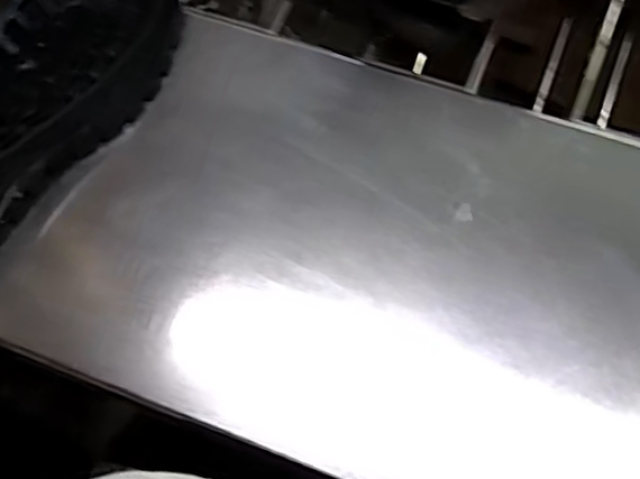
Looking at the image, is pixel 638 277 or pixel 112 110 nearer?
pixel 638 277

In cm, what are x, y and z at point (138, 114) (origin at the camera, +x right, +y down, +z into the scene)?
(-11.3, -7.8, 46.3)

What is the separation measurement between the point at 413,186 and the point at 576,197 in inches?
3.53

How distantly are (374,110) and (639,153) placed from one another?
15.0cm

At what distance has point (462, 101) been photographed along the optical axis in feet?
1.460

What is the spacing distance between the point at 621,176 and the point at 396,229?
0.126 metres

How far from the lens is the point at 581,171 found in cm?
41.5

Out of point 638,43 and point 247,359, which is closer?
point 247,359

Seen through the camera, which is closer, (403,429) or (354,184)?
(403,429)

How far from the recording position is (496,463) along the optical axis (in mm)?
368

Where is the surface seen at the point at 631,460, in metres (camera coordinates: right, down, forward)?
(0.152, 0.108, 0.362)

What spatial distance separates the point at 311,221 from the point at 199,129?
0.089m

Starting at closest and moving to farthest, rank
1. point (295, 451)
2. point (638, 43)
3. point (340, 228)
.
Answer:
1. point (295, 451)
2. point (340, 228)
3. point (638, 43)

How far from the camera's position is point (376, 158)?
0.433 metres

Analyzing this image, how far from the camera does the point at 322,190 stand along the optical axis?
16.77 inches

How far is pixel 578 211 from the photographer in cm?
40.9

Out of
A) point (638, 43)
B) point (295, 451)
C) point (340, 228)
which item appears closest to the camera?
point (295, 451)

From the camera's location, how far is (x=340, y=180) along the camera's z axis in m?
0.429

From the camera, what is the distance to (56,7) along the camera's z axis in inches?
18.48

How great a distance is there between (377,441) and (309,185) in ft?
0.483

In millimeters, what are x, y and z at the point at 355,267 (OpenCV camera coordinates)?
(20, 15, 410)

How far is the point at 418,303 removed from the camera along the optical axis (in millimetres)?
403

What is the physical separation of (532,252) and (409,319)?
0.252ft
